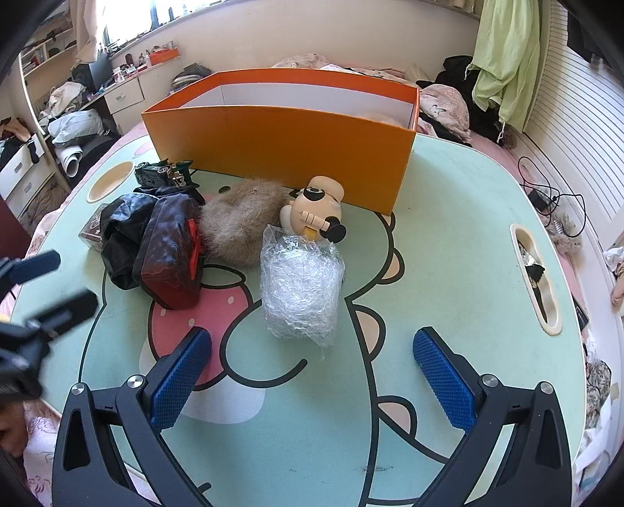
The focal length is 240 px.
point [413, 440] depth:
8.1 centimetres
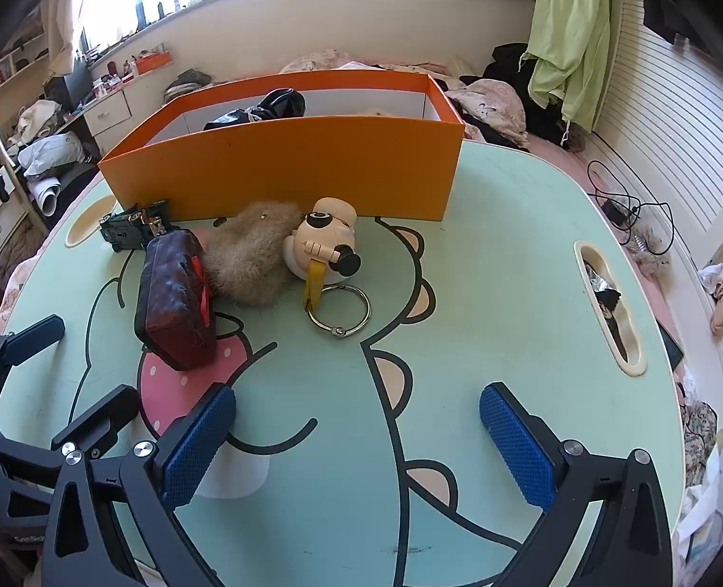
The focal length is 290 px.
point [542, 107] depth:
66.6 centimetres
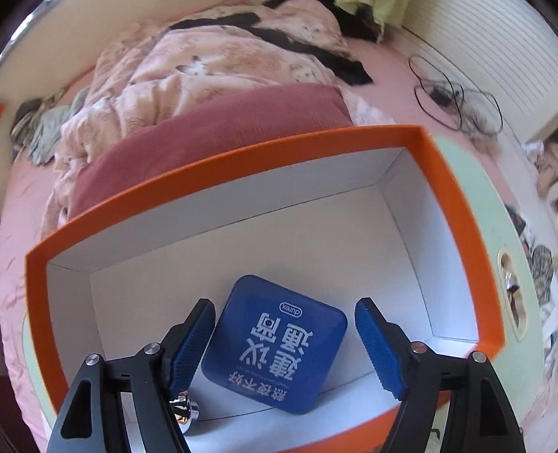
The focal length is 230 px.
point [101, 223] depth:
9.2 centimetres
